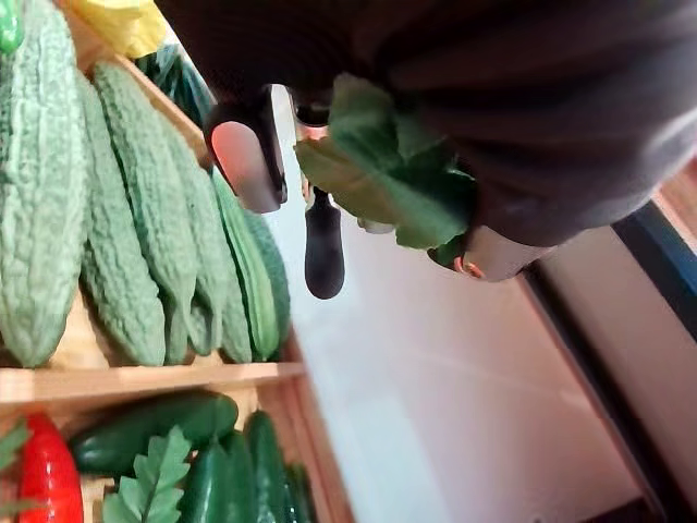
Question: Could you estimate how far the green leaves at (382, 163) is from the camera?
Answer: Maybe 3.1in.

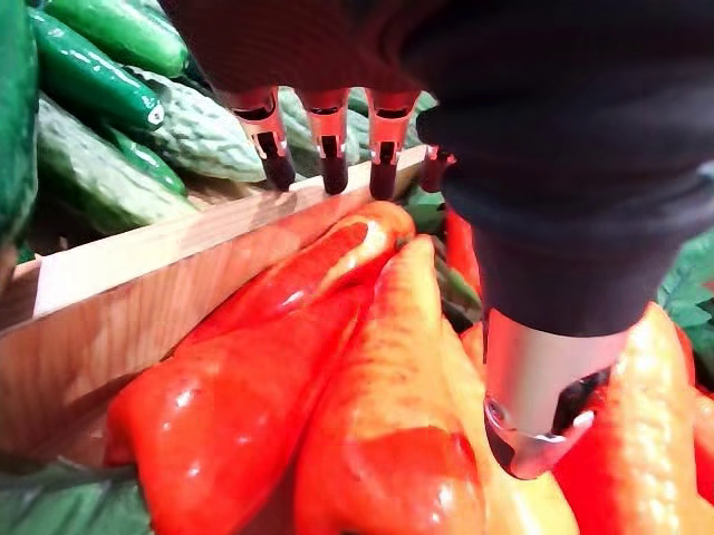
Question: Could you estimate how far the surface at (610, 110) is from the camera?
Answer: Maybe 1.7in.

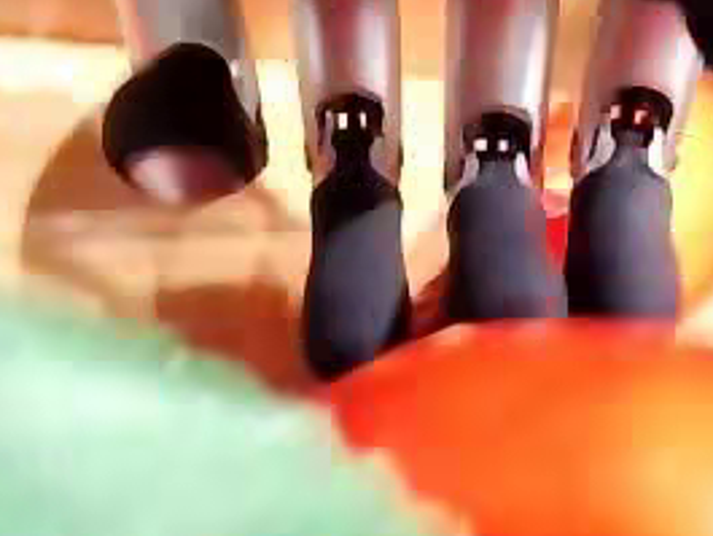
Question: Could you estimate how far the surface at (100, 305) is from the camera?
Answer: Maybe 6.5in.

